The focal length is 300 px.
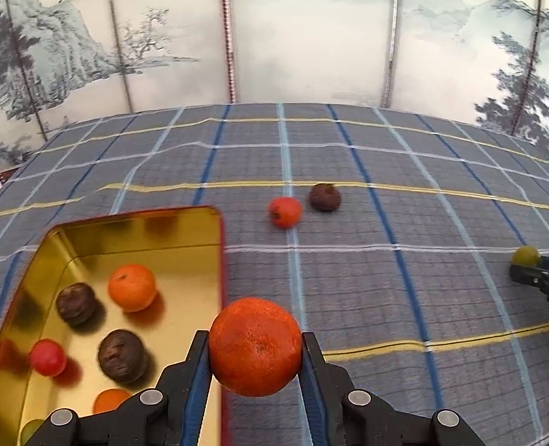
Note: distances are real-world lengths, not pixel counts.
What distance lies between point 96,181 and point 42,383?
0.304 m

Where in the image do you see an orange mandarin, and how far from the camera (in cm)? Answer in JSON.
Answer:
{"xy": [255, 346], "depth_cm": 9.3}

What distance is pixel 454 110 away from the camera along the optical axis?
0.851 m

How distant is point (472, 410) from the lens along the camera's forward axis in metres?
0.160

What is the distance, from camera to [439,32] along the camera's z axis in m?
0.704

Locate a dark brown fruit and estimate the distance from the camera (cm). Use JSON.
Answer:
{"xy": [325, 197], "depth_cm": 32.1}

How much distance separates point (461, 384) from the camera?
7.01 inches

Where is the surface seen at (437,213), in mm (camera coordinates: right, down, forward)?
(202, -16, 337)

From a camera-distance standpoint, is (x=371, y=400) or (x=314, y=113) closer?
(x=371, y=400)

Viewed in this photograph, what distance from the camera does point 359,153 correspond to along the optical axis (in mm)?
439

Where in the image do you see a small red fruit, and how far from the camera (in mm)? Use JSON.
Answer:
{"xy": [285, 211], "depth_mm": 293}

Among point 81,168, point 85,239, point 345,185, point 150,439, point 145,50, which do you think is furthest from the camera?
point 145,50

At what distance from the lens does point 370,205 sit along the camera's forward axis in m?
0.341

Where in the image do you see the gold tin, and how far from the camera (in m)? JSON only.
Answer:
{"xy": [134, 235], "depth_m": 0.264}

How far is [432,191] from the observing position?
1.224 feet

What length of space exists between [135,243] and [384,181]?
31.0 centimetres

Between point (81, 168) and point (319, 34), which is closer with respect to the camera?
point (81, 168)

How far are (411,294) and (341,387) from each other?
0.199 meters

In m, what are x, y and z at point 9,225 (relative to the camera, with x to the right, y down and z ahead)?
(-0.393, -0.012, 0.324)

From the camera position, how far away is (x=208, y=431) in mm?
159

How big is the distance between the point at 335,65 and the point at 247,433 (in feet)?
3.130
